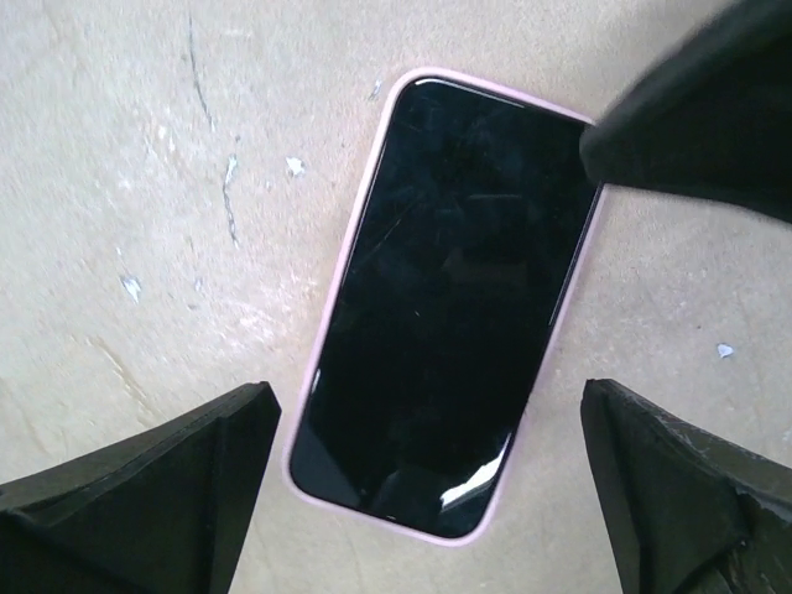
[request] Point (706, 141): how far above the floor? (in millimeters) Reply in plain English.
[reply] It's 101 millimeters up.
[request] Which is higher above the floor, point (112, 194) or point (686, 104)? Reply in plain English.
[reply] Point (686, 104) is higher.
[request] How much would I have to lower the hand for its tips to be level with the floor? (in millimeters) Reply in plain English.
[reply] The drop is 41 millimeters.
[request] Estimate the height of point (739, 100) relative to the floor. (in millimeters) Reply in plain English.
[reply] Its height is 108 millimeters.
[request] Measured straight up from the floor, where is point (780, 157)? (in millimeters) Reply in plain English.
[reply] It's 104 millimeters up.
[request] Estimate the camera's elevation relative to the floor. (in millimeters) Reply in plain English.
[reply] It's 184 millimeters up.
